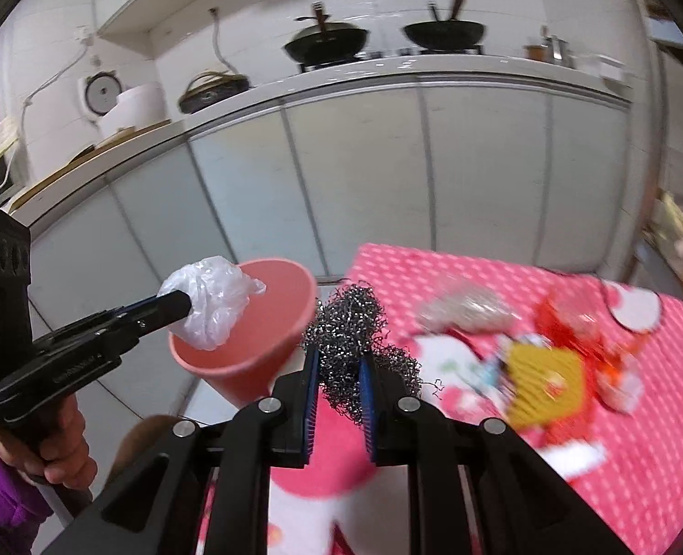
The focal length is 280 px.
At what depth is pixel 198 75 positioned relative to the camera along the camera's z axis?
679 mm

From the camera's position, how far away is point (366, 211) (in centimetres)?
88.3

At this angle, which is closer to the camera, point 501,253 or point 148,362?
point 148,362

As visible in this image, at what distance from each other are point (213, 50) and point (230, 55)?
0.390ft

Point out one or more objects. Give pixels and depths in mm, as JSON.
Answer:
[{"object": "white counter", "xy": [383, 74], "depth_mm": 600}, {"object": "pink bin", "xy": [263, 324], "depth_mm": 494}, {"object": "silvery wrapper", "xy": [465, 306], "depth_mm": 253}, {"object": "steel wool scourer", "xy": [355, 338], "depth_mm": 116}, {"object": "white rice cooker", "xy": [135, 104], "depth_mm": 684}]

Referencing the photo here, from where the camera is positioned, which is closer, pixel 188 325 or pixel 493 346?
pixel 188 325

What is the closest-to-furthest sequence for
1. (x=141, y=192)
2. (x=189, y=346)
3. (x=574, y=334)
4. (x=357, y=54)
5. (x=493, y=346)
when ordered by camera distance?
(x=574, y=334), (x=493, y=346), (x=189, y=346), (x=141, y=192), (x=357, y=54)

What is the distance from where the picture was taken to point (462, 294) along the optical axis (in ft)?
0.854

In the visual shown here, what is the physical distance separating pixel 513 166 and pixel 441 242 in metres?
0.356

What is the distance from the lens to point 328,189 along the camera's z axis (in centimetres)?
85.7

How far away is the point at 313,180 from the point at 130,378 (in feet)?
2.631

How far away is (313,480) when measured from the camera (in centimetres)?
18.0

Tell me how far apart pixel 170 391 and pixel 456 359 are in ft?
2.778

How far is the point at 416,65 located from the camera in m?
0.564

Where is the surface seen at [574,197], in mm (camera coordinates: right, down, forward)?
(778, -265, 676)

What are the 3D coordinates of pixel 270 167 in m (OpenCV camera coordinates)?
(-0.225, -0.352, 0.836)

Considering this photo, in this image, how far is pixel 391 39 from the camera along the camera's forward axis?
35.78 inches

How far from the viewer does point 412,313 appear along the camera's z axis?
30.4cm
